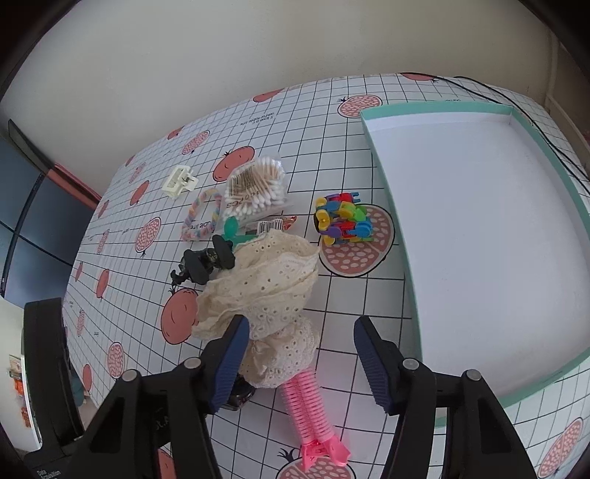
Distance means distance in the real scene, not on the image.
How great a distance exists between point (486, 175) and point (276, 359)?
24.4 cm

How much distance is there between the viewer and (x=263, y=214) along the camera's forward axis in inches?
8.08

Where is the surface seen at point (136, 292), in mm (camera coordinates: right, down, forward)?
(-241, 47, 270)

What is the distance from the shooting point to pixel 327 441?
0.112m

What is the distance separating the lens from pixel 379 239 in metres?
0.178

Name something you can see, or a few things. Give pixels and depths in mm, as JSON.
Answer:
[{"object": "big teal tray", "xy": [438, 110], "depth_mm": 186}, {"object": "pink comb clip", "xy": [312, 409], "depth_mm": 125}, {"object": "scrunchie", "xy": [266, 287], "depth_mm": 122}]

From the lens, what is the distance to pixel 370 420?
12.6 cm

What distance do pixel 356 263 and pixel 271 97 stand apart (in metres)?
0.373

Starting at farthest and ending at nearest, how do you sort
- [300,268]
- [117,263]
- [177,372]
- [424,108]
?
[117,263]
[424,108]
[300,268]
[177,372]

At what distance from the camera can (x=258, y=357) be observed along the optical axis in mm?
132

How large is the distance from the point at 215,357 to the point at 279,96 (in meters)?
0.432

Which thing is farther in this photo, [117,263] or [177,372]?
[117,263]

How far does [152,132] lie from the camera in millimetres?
560

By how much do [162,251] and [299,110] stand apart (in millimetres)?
292

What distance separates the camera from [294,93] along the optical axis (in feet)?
1.080

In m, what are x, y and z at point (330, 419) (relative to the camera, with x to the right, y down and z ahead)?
(0.023, 0.117, 0.136)

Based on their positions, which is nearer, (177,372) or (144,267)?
(177,372)

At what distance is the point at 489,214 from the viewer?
143 mm
